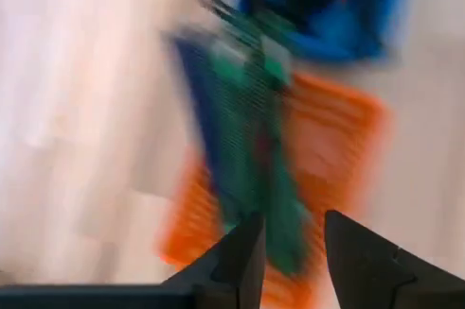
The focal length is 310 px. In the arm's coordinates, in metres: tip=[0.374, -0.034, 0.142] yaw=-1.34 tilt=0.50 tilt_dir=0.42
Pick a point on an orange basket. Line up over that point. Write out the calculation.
Orange basket: pixel (334, 127)
Going straight down, the gripper lands at: (300, 222)
Error right in the picture ≈ 0.029 m
Error up in the picture ≈ 0.075 m
Picture right, in the arm's axes = (cos(yaw), sin(yaw)) = (cos(-1.34), sin(-1.34)) = (0.229, -0.973)
Picture up, in the arm's axes = (-sin(yaw), cos(yaw)) = (0.973, 0.229)
Move = error right · picture right + error up · picture up = 0.029 · (0.229, -0.973) + 0.075 · (0.973, 0.229) = (0.080, -0.011) m
New position = tip + move = (0.374, -0.034) + (0.080, -0.011) = (0.454, -0.045) m
Length of the move = √(0.080² + (-0.011)²) = 0.081 m
Already lined up (within 0.02 m)? 0.081 ≥ 0.02, so no
